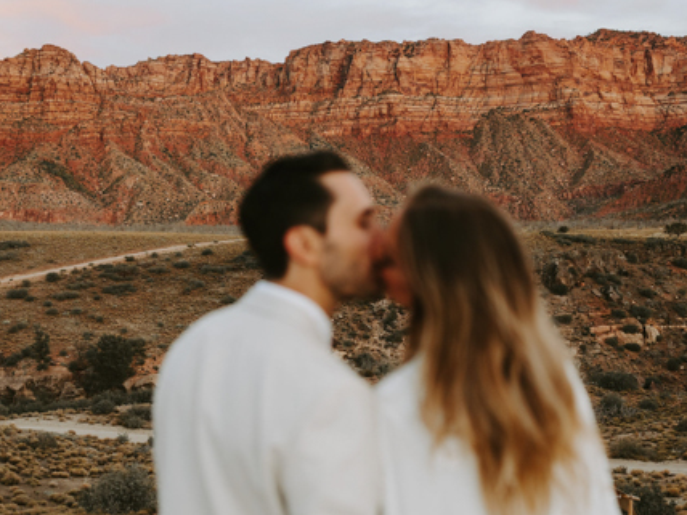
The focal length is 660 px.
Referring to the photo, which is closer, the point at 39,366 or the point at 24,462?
the point at 24,462

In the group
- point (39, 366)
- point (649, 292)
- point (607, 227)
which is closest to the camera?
point (39, 366)

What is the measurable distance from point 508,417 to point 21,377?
28.0m

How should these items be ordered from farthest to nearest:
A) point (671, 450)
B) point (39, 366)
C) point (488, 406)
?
point (39, 366)
point (671, 450)
point (488, 406)

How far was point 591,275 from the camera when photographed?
32.9 m

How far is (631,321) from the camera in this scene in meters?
29.6

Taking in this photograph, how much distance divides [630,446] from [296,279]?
1699cm

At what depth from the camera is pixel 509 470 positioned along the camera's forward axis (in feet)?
5.16

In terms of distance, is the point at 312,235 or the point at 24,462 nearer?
the point at 312,235

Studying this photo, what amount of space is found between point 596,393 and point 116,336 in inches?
759

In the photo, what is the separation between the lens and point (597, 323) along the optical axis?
98.2 ft

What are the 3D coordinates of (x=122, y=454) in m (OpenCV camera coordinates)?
(-5.25, 4.69, 15.47)

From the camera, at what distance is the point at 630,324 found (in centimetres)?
2913

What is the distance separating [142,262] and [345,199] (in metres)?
41.7

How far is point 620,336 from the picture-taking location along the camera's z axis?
2888cm

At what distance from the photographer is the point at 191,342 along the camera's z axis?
5.31ft

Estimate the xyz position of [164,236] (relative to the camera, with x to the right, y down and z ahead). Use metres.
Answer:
(-14.98, -1.75, 54.48)

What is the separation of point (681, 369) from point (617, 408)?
685 cm

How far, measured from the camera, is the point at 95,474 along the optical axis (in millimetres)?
13800

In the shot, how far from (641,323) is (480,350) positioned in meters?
30.8

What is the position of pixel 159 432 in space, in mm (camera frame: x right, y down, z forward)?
(-473, 450, 1678)

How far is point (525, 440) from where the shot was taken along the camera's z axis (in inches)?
62.2

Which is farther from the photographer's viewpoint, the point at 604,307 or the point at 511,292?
the point at 604,307
